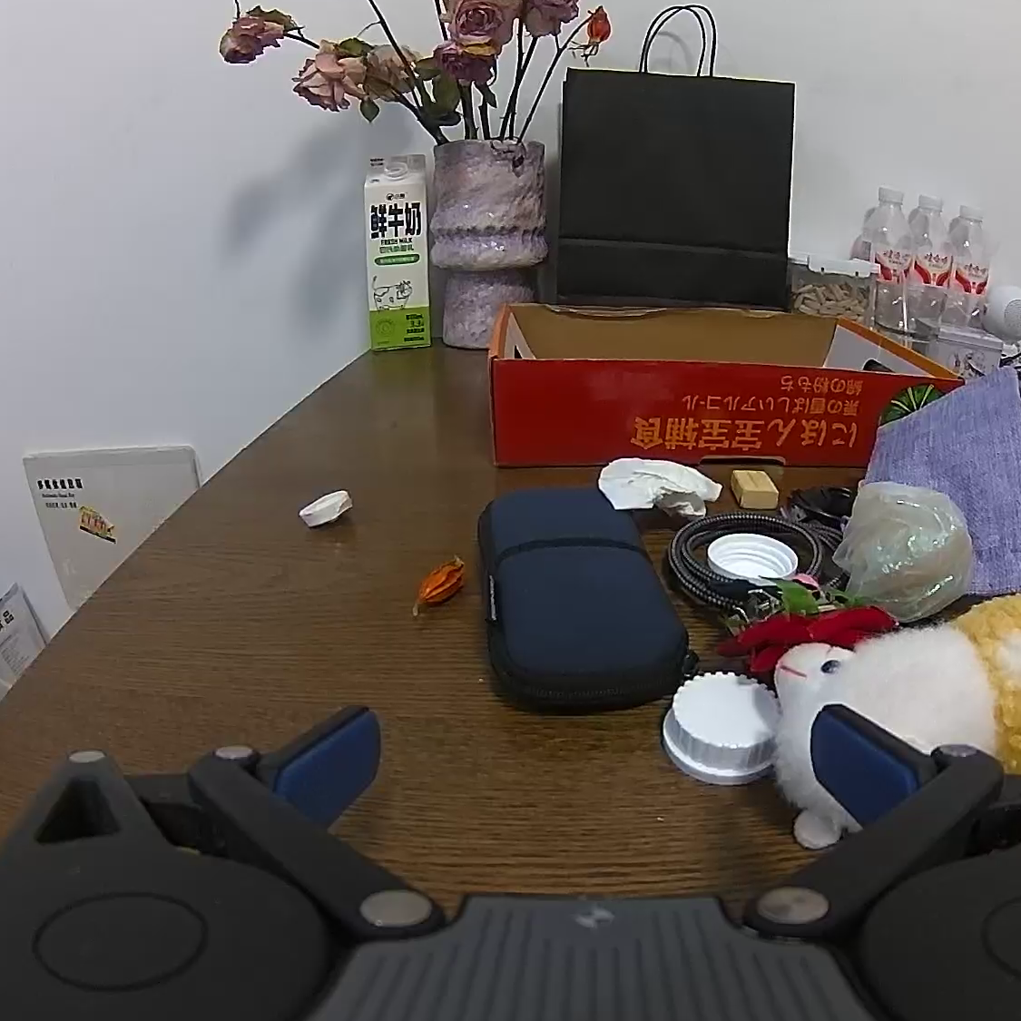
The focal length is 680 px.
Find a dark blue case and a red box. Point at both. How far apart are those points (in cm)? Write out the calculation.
Dark blue case: pixel (574, 599), depth ≈ 25.2 cm
Red box: pixel (693, 409), depth ≈ 41.6 cm
Difference in the image plane ≈ 12.5 cm
Depth difference = 41.6 - 25.2 = 16.4 cm
Straight-line distance = sqrt(difference in the image plane^2 + depth difference^2) = sqrt(12.5^2 + 16.4^2) = 20.6 cm
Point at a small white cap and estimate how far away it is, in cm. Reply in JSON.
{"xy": [325, 508], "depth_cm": 34.8}
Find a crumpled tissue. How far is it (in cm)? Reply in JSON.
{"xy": [658, 484], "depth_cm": 33.2}
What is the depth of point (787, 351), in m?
0.63
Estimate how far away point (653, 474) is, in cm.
33.7
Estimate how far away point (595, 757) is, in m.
0.22
